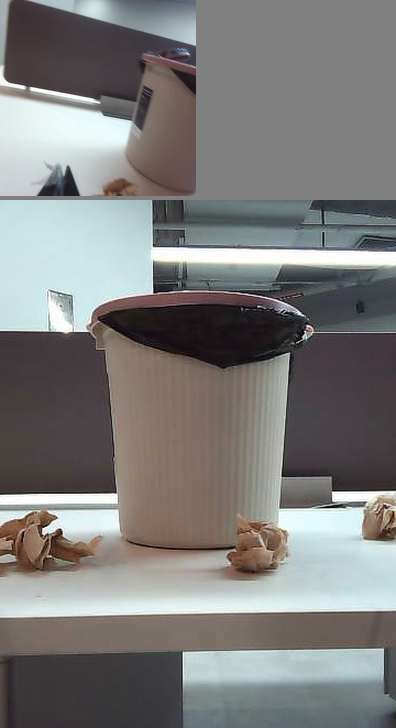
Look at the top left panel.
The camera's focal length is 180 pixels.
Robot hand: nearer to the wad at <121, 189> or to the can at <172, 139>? The wad
